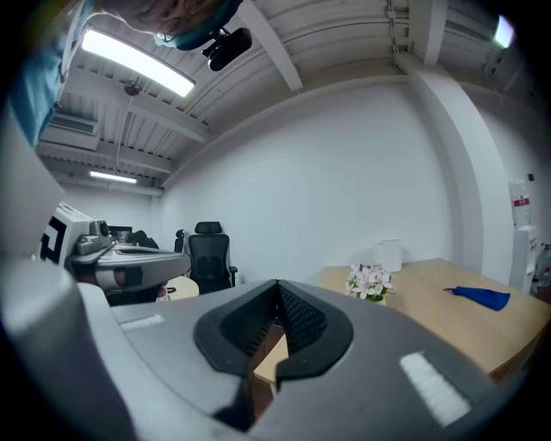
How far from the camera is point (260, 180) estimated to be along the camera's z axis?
143.5cm

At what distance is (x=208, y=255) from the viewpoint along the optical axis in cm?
147.0

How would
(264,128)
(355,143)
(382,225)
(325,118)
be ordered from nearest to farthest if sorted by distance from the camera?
(382,225) < (355,143) < (325,118) < (264,128)

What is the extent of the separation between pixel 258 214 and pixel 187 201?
1811mm

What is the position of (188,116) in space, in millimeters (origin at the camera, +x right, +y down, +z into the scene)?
(-1398, -1576, 1510)

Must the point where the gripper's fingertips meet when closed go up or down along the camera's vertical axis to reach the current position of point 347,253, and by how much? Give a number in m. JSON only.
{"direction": "down", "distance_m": 0.258}

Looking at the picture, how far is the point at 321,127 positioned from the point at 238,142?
1.141m

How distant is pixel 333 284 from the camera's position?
70.0 centimetres

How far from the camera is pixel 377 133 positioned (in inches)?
34.55

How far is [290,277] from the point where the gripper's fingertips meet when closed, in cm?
123.1

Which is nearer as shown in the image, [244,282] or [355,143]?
[355,143]

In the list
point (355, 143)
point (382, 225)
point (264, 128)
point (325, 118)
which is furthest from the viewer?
point (264, 128)

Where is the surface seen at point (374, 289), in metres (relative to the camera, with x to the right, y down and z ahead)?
(0.294, 0.224, 0.310)

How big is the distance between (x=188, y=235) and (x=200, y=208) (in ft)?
2.156

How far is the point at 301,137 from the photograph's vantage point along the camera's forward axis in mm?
1226

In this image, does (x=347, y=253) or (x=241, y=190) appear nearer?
(x=347, y=253)

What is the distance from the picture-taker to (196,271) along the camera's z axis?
4.502 feet

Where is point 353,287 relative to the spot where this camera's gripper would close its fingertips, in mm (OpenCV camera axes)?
(266, 189, 267)

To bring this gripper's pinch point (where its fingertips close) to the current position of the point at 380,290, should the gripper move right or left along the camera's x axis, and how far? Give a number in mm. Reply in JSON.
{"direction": "right", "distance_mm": 323}

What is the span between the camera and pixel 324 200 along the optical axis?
1.100m

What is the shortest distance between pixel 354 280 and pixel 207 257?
1.584 metres

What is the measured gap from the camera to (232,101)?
147.5 cm

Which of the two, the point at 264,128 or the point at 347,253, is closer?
the point at 347,253

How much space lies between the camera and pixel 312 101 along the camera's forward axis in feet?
3.855

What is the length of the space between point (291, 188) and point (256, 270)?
97.2 centimetres

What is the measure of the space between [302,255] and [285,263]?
204mm

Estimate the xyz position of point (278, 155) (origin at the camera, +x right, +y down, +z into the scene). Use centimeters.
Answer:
(1.1, -66.8, 134.6)
